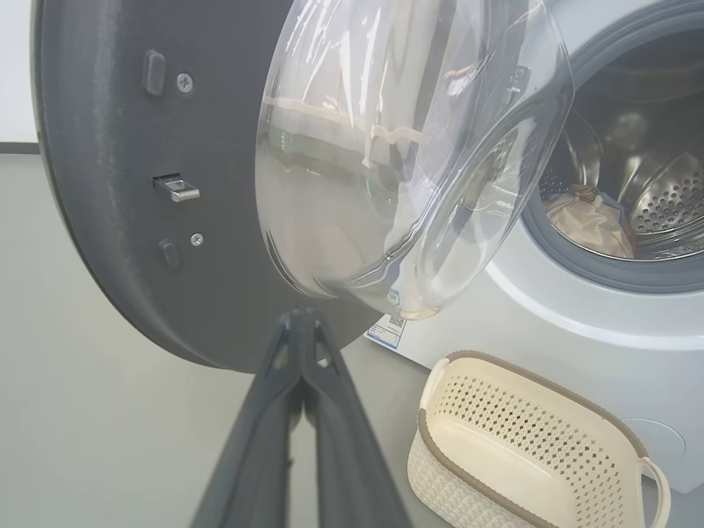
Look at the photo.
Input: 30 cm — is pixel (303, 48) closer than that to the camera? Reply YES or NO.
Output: YES
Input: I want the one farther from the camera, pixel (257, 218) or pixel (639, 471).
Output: pixel (639, 471)
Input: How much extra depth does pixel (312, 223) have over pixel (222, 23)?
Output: 6.6 cm
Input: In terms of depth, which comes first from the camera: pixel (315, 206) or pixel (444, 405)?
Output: pixel (315, 206)
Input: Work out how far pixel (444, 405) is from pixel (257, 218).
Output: 54.4 cm
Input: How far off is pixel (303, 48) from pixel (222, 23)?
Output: 3.6 cm
